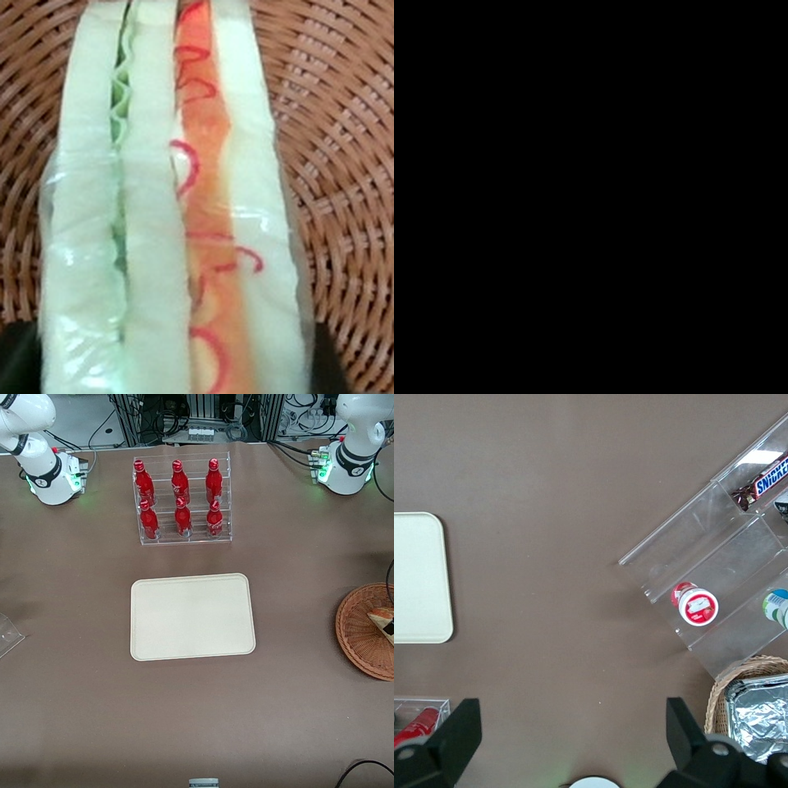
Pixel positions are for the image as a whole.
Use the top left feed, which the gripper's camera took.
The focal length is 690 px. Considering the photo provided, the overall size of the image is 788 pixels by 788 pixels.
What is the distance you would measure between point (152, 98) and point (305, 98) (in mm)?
66

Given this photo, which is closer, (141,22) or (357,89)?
(141,22)

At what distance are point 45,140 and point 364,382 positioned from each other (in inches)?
5.05

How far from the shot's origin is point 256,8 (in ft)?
0.68

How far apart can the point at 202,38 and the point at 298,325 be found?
7.7 cm

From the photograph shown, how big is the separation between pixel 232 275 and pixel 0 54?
113 millimetres

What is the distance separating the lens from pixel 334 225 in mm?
221

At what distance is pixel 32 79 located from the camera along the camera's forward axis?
21.3 cm

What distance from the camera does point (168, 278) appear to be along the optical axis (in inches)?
5.55

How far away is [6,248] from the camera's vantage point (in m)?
0.22

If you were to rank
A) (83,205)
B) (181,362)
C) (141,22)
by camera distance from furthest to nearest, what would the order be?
(141,22), (83,205), (181,362)

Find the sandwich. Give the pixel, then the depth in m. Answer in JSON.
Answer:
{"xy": [170, 284], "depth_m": 0.140}

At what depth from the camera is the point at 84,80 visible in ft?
0.56

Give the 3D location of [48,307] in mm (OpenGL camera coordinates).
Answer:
(-31, -23, -148)

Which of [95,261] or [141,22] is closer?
[95,261]

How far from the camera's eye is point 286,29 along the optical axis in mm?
208

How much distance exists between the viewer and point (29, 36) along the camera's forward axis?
20.9 cm

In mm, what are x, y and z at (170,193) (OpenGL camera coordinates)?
(-6, 1, -151)
